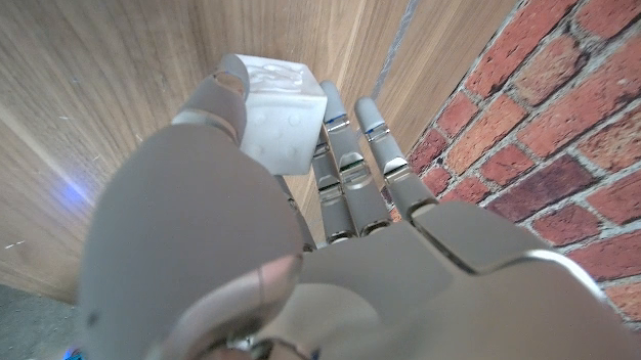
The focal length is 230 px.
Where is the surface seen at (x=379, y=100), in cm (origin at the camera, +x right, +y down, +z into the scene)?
(9.4, -11.7, 37.3)

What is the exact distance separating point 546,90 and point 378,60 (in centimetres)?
31.7

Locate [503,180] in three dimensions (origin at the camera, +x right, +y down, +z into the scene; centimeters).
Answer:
(38.2, 0.2, 48.9)

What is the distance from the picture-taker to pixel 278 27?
0.198 meters

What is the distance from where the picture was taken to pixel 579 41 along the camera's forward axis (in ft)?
1.162

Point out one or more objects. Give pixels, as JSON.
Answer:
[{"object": "cube", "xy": [280, 111]}]

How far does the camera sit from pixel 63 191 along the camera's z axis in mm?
192

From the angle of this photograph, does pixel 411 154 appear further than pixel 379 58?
Yes

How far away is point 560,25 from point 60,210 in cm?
66.9

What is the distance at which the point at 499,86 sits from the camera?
446mm

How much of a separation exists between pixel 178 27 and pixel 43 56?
76 mm

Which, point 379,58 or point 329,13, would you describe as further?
point 379,58

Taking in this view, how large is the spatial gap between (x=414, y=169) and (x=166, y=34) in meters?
0.633

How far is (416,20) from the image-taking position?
289 millimetres

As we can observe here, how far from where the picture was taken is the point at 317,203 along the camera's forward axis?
546 mm

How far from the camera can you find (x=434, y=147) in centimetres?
59.2

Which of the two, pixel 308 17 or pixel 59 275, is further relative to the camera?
pixel 59 275

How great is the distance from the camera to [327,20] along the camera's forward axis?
0.221 meters
